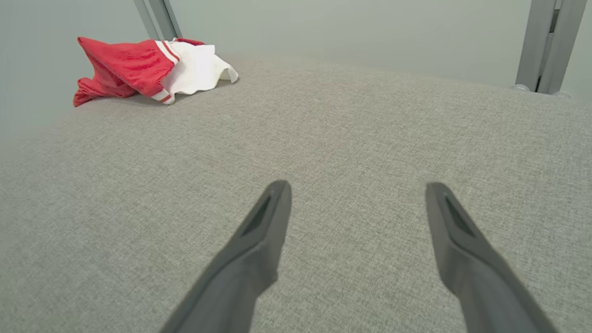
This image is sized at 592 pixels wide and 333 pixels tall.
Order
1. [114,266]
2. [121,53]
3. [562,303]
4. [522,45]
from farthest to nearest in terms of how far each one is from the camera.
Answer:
[522,45] > [121,53] > [114,266] > [562,303]

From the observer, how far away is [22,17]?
84.6 centimetres

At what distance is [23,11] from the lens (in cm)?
84.4

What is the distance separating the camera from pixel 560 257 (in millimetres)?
161

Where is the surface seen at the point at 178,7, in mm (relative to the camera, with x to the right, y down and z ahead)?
(-353, -483, 1073)

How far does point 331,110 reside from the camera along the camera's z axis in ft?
1.088

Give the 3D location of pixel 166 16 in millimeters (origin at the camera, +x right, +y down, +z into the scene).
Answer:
(-396, -465, 1100)

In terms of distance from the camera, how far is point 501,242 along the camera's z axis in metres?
0.176

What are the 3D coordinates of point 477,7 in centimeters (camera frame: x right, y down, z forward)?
(31.2, -27.5, 54.3)

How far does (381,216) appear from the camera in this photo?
211 millimetres

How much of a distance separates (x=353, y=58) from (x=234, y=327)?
0.763 metres

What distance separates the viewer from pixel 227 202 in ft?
0.836

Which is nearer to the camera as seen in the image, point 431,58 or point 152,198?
point 152,198

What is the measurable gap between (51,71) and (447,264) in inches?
43.12

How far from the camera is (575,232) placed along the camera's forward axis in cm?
16.9

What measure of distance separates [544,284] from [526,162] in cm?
10.0

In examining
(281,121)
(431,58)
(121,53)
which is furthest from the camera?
(431,58)

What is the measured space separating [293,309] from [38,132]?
0.422 m

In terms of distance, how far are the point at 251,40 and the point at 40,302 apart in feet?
2.752

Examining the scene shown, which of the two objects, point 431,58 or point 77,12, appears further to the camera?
point 77,12

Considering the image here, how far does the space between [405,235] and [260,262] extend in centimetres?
13.4

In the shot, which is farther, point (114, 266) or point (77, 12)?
point (77, 12)

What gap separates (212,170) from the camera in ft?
0.949
